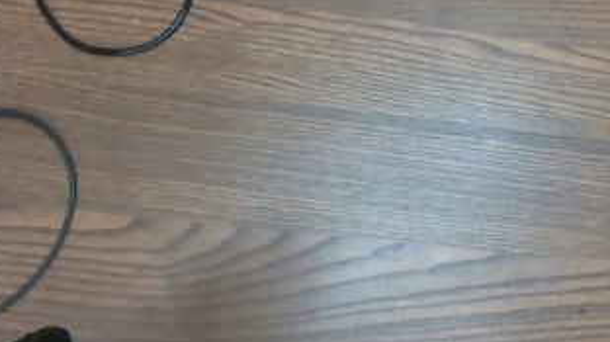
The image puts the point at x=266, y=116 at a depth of forty-six centimetres.
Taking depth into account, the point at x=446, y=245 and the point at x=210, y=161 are eighteen centimetres apart.
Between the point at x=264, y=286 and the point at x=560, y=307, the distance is twenty-one centimetres.
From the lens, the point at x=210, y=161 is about forty-six centimetres away.
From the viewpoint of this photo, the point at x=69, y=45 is forty-seven centimetres away.
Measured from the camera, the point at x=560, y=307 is forty-four centimetres away.
